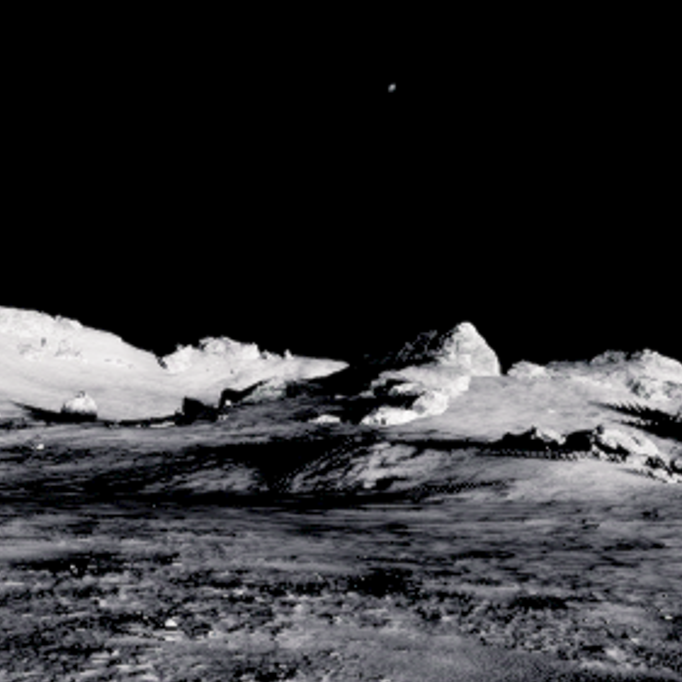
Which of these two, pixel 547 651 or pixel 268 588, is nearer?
pixel 547 651

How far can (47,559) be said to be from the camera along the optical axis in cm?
448

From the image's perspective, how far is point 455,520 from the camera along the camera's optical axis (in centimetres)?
1660

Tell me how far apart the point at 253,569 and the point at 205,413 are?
6000 centimetres

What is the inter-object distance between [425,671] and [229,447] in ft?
130

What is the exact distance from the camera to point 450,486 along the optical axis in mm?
26313

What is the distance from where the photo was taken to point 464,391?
7079 centimetres

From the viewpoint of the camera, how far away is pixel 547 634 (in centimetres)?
424

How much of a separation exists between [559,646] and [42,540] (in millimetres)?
3564

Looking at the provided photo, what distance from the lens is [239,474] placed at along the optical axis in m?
29.0

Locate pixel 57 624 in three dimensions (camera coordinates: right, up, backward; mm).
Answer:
(-1156, -1158, -2906)

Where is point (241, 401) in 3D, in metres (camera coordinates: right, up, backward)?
(-9.50, -6.07, -72.66)

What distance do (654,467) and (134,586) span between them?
30.4 meters

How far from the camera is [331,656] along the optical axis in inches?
120

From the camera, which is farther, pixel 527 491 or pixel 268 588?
pixel 527 491

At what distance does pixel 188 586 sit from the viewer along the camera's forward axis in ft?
13.9

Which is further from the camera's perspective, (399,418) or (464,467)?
(399,418)

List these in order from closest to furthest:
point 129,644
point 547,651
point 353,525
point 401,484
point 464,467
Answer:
point 129,644
point 547,651
point 353,525
point 401,484
point 464,467

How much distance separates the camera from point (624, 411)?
72.4 metres

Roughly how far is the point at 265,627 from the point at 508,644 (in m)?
1.26

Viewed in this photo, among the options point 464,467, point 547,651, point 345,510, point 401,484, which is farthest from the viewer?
point 464,467

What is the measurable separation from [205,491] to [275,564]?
810 inches

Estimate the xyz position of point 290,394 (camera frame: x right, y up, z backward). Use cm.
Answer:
(-502, -550, -7404)
